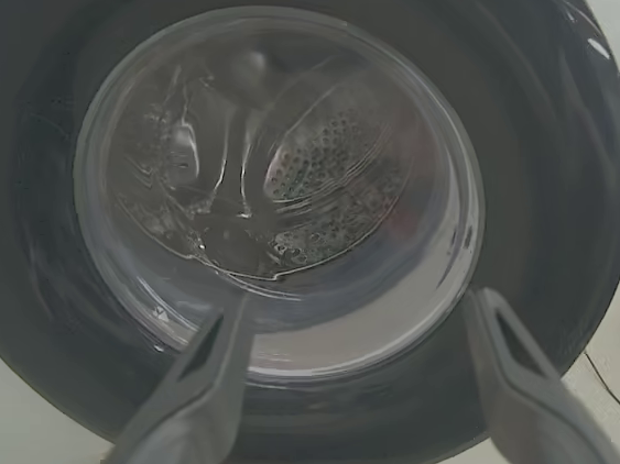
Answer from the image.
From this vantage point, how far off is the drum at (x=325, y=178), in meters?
About 0.437 m.

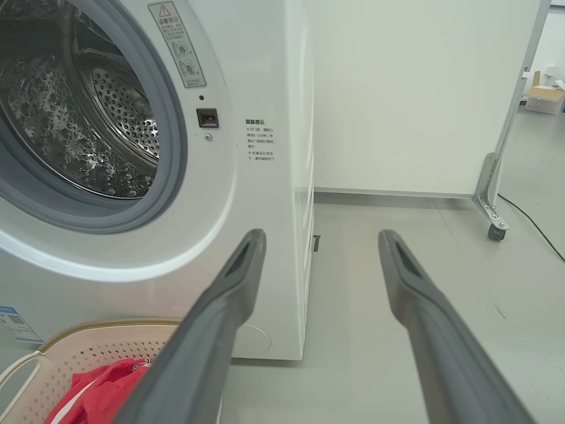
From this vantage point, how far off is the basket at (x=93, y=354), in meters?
About 0.486 m.

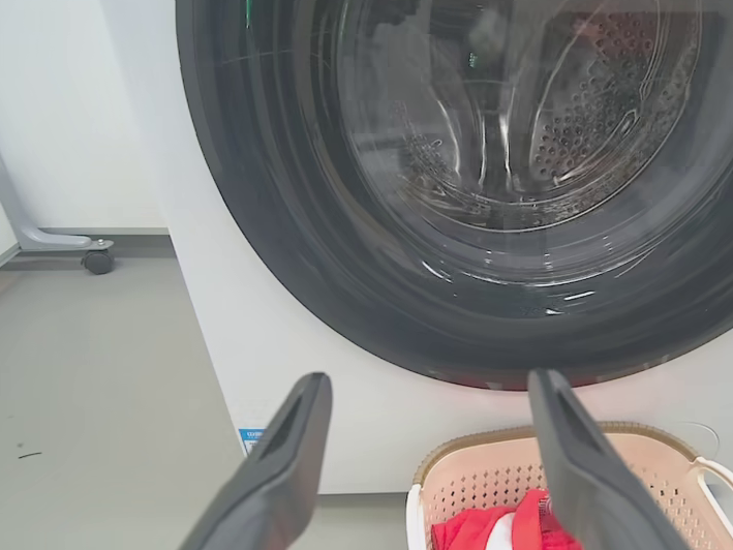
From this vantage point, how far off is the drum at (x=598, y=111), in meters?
About 0.365 m.

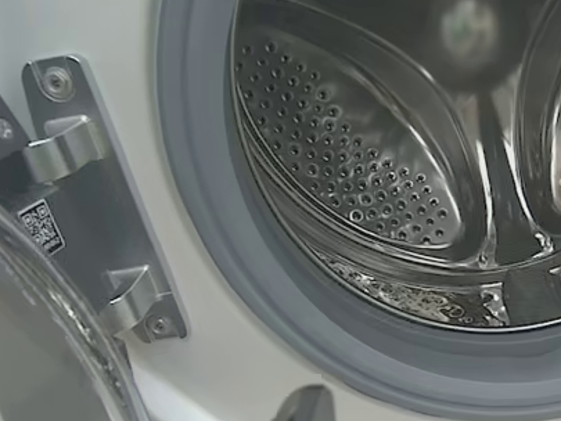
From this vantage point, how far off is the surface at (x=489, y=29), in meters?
About 0.592 m.

